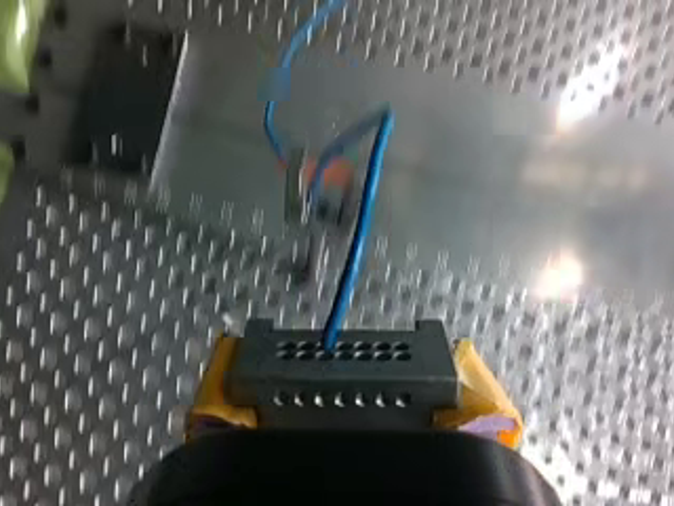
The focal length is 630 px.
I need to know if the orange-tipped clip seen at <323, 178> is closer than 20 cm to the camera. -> Nope.
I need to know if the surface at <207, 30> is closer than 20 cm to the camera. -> Nope.
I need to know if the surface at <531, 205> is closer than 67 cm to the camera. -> Yep.
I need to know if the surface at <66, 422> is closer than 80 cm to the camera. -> Yep.
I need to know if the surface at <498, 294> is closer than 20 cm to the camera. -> Nope.
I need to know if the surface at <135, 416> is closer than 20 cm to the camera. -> Nope.
